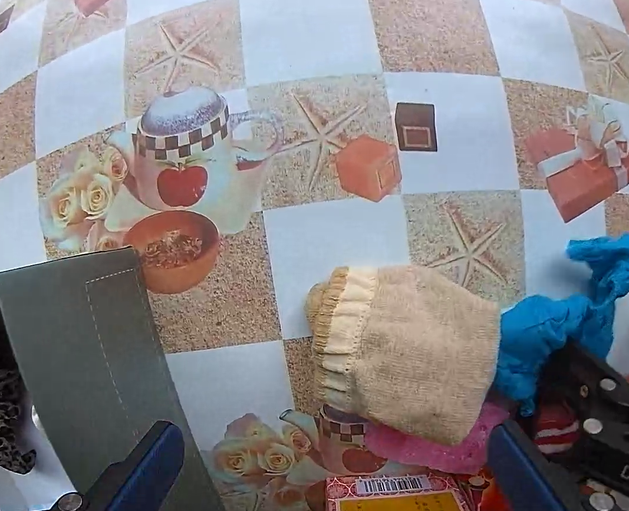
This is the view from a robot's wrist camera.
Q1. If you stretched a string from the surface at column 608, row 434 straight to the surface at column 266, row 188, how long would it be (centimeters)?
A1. around 17.5 cm

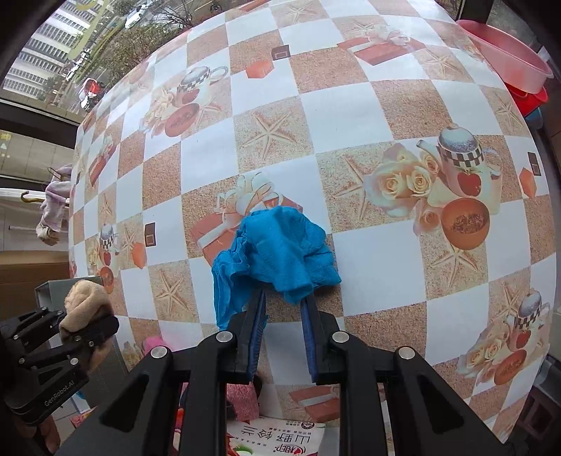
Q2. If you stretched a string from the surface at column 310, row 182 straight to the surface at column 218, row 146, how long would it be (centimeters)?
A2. around 9.5 cm

